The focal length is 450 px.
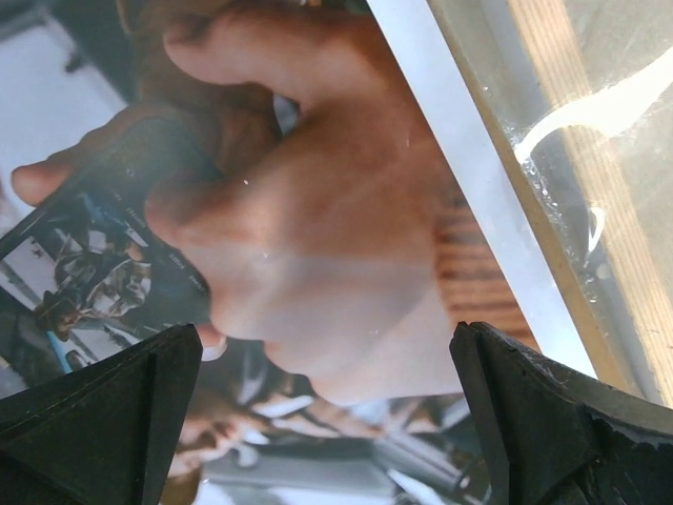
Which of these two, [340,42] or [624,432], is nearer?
[624,432]

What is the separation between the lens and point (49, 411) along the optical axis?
0.078 m

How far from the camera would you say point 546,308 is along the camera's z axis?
0.174m

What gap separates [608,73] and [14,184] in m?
0.207

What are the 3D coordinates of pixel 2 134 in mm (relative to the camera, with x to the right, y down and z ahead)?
(-111, -39, 153)

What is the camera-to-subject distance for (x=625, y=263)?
15.4 cm

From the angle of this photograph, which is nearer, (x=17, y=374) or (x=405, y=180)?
(x=405, y=180)

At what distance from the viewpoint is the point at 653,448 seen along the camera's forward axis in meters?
0.057

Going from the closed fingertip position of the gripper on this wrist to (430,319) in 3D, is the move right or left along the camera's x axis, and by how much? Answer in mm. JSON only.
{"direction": "right", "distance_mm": 39}

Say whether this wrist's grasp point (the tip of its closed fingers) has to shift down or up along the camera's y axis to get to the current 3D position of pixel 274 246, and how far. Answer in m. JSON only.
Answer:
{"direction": "up", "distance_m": 0.028}

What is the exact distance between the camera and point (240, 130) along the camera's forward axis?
0.500 feet

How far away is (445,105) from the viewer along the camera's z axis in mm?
149

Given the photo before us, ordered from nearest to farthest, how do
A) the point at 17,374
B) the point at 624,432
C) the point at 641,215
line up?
the point at 624,432
the point at 641,215
the point at 17,374

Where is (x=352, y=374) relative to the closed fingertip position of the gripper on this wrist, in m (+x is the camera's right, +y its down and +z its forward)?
(0.009, 0.024, 0.038)

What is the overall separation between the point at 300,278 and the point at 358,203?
0.118ft

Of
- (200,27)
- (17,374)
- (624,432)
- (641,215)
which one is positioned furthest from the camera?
(17,374)

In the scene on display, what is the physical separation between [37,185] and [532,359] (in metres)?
0.167

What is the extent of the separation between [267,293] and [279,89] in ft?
0.240

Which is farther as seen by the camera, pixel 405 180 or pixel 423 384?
pixel 423 384

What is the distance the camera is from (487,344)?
127mm

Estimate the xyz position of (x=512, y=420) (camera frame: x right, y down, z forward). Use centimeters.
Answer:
(4.3, 4.0, 10.7)

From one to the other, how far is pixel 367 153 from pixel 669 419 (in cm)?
11.3

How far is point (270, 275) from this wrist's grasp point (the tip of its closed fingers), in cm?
3.7

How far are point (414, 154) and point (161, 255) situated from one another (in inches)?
3.88

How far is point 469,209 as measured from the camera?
16.1 cm

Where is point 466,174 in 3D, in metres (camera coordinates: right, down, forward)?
(0.046, -0.027, 0.157)

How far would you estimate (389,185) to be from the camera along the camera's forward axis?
0.520ft
